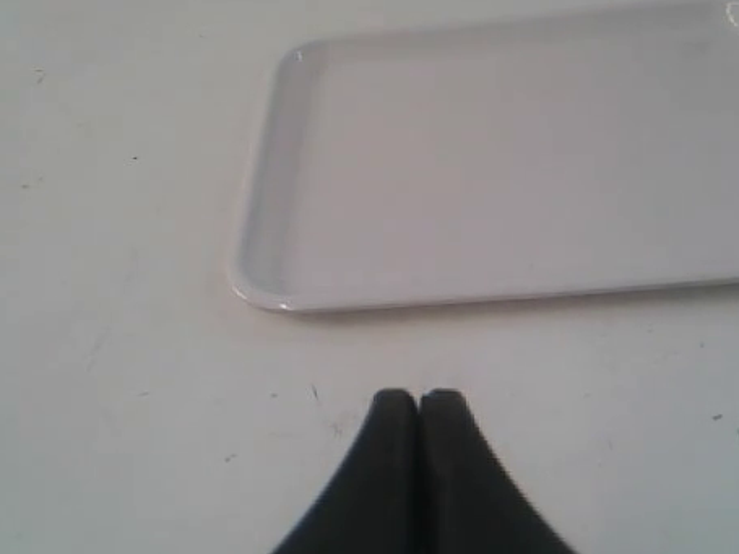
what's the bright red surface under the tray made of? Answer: the surface under the tray isn't bright red, it's whitish with small dark marks.
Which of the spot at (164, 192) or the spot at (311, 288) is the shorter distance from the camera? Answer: the spot at (311, 288)
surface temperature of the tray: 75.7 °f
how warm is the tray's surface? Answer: 75.7 °f
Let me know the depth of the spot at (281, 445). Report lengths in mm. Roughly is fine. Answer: about 265 millimeters
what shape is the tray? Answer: rectangular with rounded corners
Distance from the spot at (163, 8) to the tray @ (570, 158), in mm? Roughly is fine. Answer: about 293 millimeters
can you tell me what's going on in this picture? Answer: a pale, shallow tray with nothing on most of it sits on a whitish surface dotted with small dark marks. the dark tips of a gripper poke in from the bottom, close together. part of the tray runs out of view on the right.
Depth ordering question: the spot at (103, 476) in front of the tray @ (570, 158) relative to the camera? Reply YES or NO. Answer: YES
